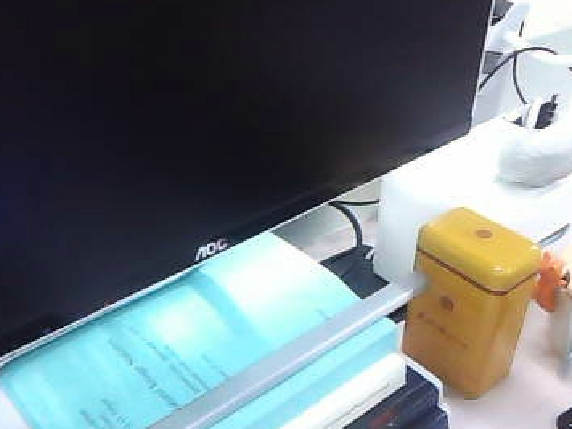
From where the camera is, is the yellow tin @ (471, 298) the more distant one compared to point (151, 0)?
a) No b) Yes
b

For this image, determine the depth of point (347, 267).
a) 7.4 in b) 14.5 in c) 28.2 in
c

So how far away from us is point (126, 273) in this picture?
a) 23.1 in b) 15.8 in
b

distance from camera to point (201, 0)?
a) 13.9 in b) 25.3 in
a

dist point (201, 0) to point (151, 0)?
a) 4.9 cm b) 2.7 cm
b

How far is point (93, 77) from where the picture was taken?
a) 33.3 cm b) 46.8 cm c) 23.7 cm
a

